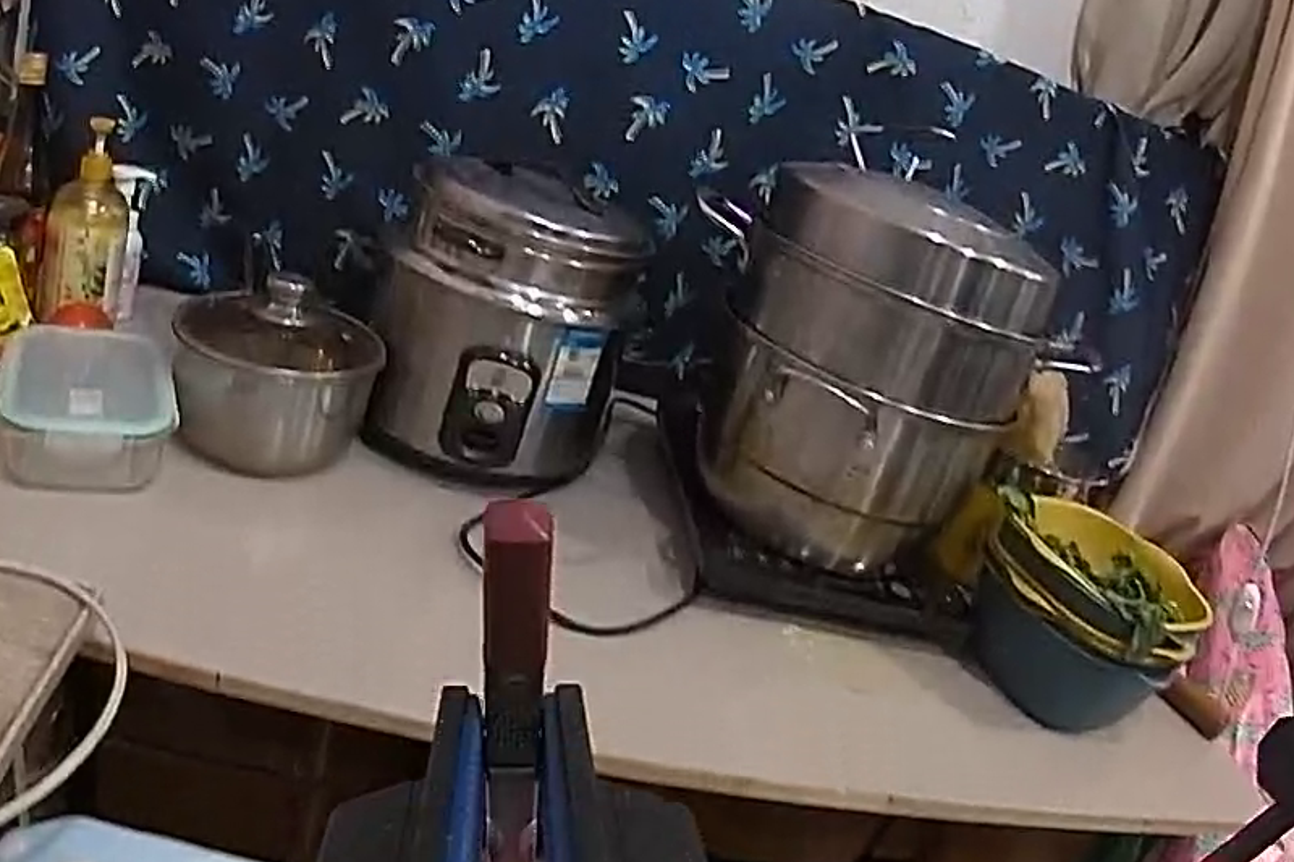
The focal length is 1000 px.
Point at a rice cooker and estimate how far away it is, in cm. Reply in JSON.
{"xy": [510, 345], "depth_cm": 84.9}
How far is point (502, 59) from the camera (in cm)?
101.3
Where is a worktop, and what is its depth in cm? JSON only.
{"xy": [348, 571], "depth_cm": 74.9}
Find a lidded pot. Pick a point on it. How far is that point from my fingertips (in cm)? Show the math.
Where the fingertips would meet: at (509, 712), depth: about 13.1 cm
Lidded pot: at (275, 377), depth: about 79.6 cm
Ahead = object depth - fingertip depth = 79.6 - 13.1 = 66.5 cm
Right of the fingertips: about -19.2 cm
Down from the fingertips: about -9.6 cm
Straight-line distance = sqrt(ahead^2 + right^2 + down^2) = sqrt(66.5^2 + (-19.2)^2 + (-9.6)^2) = 69.9 cm
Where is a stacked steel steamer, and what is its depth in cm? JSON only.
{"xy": [882, 361], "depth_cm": 75.9}
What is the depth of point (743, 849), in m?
0.83
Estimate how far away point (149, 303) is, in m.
1.10
